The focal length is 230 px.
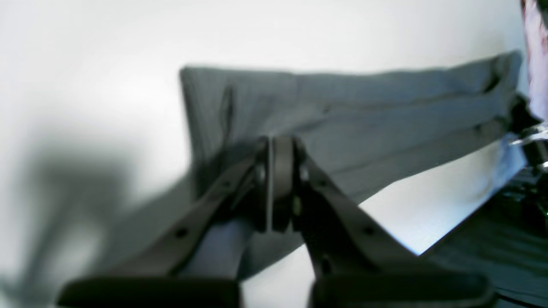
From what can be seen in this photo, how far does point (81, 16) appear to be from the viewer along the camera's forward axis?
10.2cm

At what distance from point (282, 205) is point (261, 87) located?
0.090 metres

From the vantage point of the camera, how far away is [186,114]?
5.18 inches

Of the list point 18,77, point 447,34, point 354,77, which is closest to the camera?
point 18,77

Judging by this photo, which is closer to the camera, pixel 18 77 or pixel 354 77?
pixel 18 77

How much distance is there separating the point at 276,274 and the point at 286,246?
2.2cm

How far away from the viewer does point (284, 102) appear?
0.169 meters

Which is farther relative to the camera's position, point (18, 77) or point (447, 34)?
point (447, 34)

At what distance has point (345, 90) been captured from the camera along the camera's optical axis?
0.666 feet

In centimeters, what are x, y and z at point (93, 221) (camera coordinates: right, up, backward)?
(-9.1, -3.2, -11.3)

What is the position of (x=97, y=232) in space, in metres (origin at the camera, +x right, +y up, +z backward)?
(-0.090, -0.038, -0.114)

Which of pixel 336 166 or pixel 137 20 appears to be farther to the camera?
pixel 336 166

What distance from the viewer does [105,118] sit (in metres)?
0.110

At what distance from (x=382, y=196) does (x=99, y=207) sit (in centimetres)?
24.8

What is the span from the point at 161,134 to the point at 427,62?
0.966 feet

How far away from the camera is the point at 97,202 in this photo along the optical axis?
0.371ft

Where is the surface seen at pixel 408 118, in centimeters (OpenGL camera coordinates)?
(14.5, 4.2, -25.8)

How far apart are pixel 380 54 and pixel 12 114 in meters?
0.260

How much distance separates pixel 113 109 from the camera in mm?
112

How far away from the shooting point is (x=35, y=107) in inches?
3.83

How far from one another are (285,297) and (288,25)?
20.0 cm

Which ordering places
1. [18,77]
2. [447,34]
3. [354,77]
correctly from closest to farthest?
[18,77]
[354,77]
[447,34]

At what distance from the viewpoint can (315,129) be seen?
190mm
